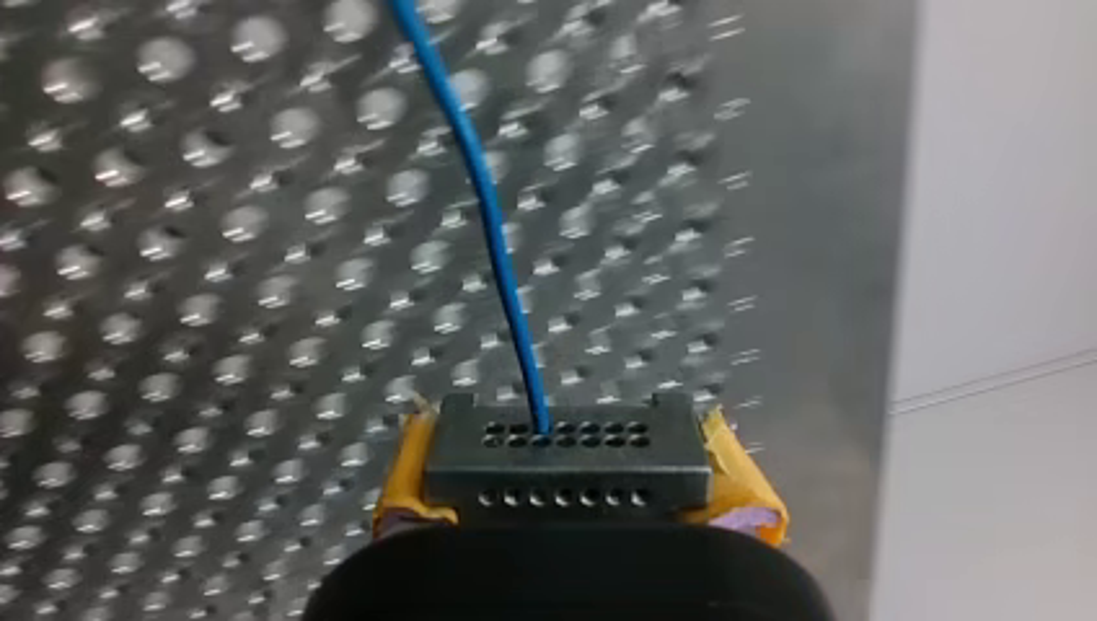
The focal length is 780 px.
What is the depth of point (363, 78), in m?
0.174
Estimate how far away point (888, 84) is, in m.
0.197
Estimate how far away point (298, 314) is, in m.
0.205
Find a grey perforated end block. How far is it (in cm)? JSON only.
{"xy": [619, 461], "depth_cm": 10.9}
